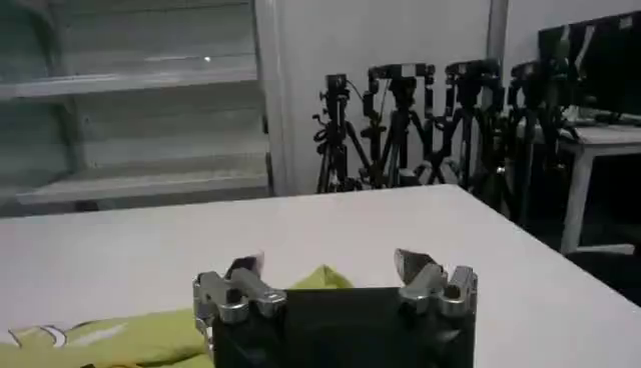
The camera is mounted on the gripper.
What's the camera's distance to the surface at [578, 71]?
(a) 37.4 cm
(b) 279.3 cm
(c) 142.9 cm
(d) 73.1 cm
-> (c) 142.9 cm
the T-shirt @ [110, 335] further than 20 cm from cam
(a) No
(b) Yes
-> (b) Yes
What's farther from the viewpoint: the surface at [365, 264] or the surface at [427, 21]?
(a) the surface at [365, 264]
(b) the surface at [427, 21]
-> (b) the surface at [427, 21]
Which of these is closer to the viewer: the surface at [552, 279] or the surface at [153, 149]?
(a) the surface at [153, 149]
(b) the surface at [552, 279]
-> (b) the surface at [552, 279]
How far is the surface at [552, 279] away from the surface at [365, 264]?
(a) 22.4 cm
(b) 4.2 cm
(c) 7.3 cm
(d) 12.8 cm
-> (a) 22.4 cm
